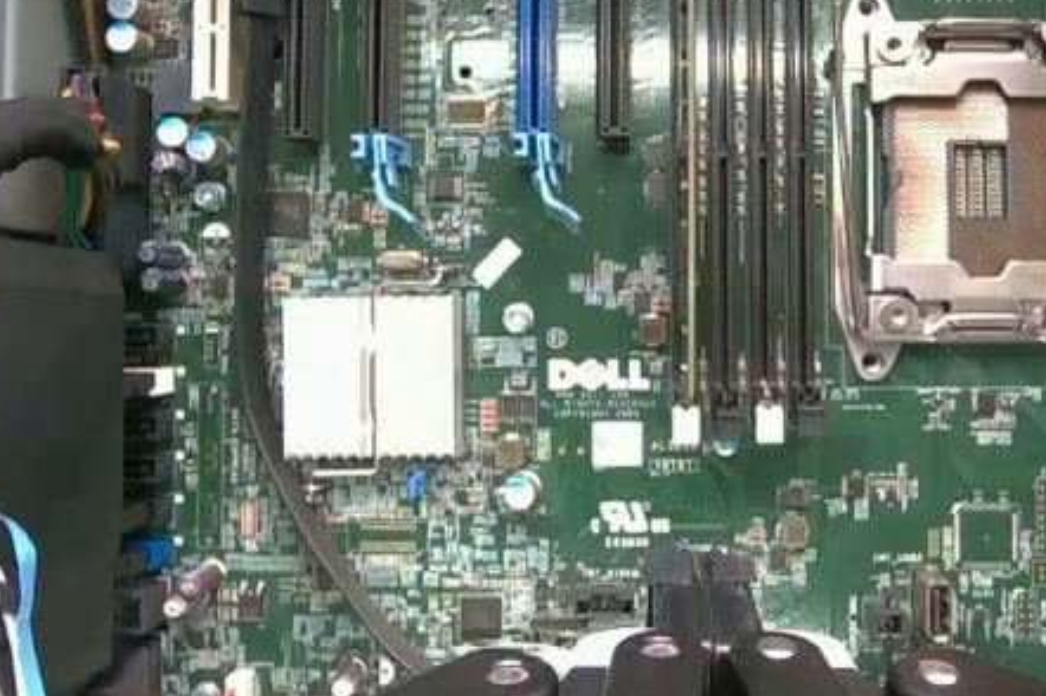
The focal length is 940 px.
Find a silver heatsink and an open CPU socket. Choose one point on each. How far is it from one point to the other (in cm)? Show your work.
Silver heatsink: pixel (372, 377), depth ≈ 23.9 cm
Open CPU socket: pixel (985, 183), depth ≈ 24.5 cm
Difference in the image plane ≈ 16.7 cm
Depth difference = 24.5 - 23.9 = 0.6 cm
Distance = √(difference in the image plane² + depth difference²) = √(16.7² + 0.6²) = 16.7 cm
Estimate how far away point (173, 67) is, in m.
0.245
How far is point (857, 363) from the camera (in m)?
0.243
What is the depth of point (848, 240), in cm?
24.4
